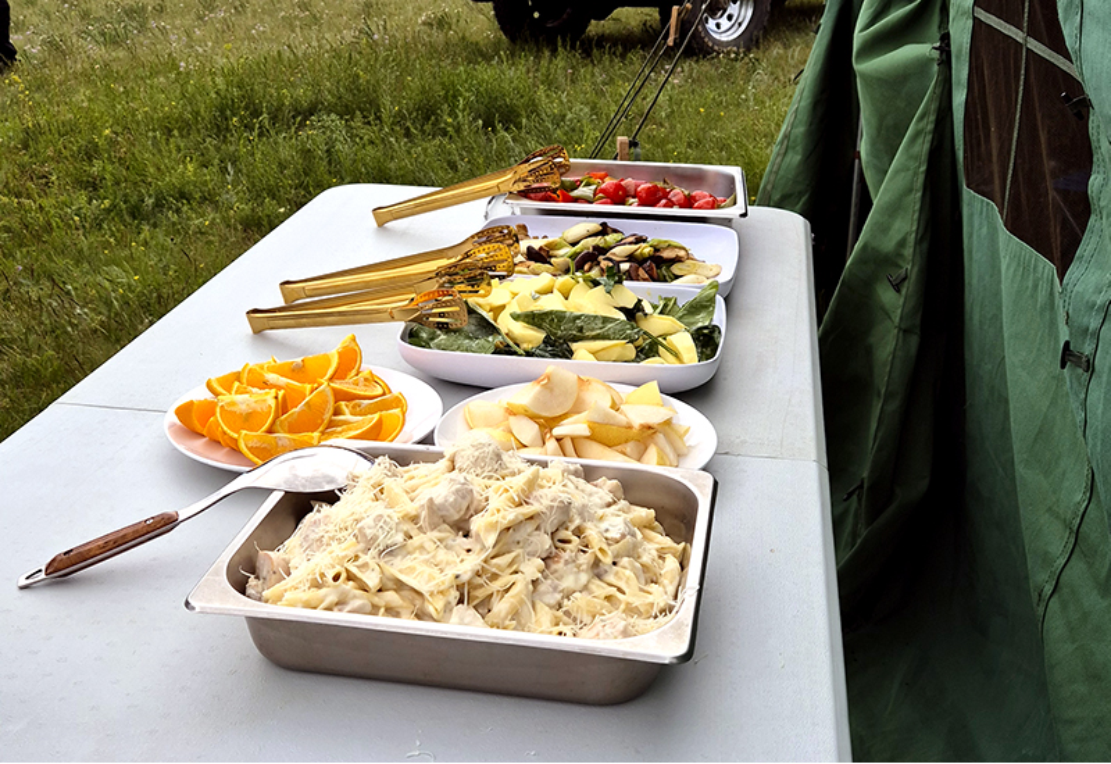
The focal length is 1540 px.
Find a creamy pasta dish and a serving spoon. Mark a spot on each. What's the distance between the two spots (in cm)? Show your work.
Creamy pasta dish: pixel (481, 550), depth ≈ 101.0 cm
Serving spoon: pixel (263, 475), depth ≈ 114.4 cm
Offset in the image plane ≈ 17.4 cm
Depth offset = 114.4 − 101.0 = 13.4 cm
Straight-line distance = √(offset in the image plane² + depth offset²) = √(17.4² + 13.4²) = 22.0 cm
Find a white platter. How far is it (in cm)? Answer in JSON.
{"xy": [583, 368], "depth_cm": 137.2}
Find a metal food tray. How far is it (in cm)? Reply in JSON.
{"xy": [468, 643], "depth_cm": 95.9}
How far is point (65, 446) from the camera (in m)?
1.311
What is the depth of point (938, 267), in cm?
183.6
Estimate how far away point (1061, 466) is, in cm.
137.8
